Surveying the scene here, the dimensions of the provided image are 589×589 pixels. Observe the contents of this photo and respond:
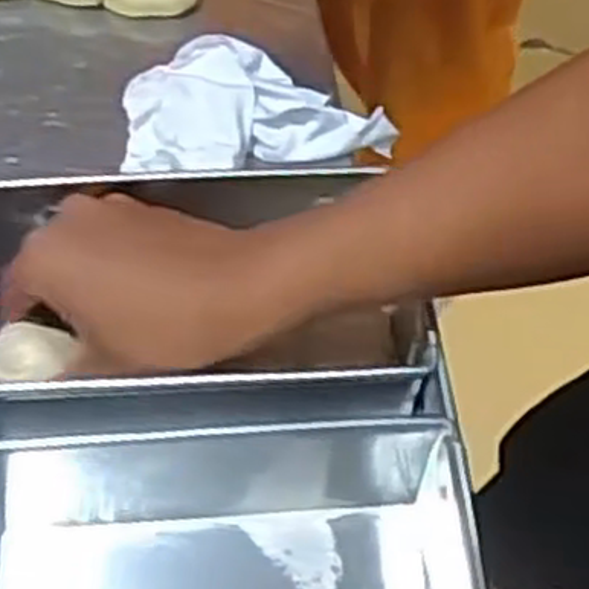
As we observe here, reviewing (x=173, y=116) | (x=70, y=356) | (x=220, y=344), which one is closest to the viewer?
(x=220, y=344)

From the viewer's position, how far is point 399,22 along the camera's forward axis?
93.6cm

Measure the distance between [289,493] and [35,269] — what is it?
16.3 cm

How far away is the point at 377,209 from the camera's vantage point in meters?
0.418

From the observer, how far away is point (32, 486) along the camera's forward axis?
513mm

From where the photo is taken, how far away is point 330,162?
2.015 ft

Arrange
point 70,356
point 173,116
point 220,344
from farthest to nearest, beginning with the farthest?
point 173,116 > point 70,356 > point 220,344

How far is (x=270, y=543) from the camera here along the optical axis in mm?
505

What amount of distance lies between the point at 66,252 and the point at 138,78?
0.658 ft

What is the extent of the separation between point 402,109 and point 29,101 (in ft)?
1.648

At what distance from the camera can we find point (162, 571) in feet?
1.631

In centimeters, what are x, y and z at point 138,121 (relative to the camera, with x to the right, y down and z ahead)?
(-8.7, -9.7, 59.9)

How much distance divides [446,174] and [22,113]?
1.002ft

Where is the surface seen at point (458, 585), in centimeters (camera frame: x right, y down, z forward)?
(7.2, 12.7, 49.7)

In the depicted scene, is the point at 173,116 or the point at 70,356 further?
the point at 173,116

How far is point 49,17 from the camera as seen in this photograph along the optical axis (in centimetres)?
66.4

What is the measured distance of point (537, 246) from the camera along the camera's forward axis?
1.322 ft

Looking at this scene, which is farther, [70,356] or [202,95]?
[202,95]

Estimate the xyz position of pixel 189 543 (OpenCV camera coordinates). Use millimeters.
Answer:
(-47, 110, 503)

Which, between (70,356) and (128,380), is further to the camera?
(70,356)

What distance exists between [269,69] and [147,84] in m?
0.075

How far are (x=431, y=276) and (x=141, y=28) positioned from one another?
32.8 cm

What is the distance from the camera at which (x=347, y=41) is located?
0.949m
